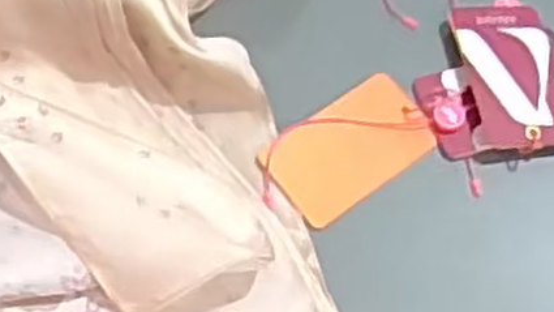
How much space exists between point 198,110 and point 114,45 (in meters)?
0.05

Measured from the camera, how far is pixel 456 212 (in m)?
0.73

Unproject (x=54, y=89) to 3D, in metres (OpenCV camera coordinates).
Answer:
(-0.101, -0.030, 0.433)

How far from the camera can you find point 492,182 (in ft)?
2.30

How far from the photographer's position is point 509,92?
1.508 ft

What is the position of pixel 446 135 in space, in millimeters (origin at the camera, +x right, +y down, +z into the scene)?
(77, -10, 453)

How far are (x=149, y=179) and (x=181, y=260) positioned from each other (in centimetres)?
4.1

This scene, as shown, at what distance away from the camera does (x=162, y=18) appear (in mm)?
423

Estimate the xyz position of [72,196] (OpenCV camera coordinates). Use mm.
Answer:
(-80, 16, 378)

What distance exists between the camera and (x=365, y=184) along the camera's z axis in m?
0.73

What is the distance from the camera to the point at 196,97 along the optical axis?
45.0cm

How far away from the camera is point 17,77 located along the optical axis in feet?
1.42

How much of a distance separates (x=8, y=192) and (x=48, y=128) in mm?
31

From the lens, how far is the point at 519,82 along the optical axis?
465mm

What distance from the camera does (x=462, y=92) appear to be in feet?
1.51

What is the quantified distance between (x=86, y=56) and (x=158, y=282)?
0.12 metres
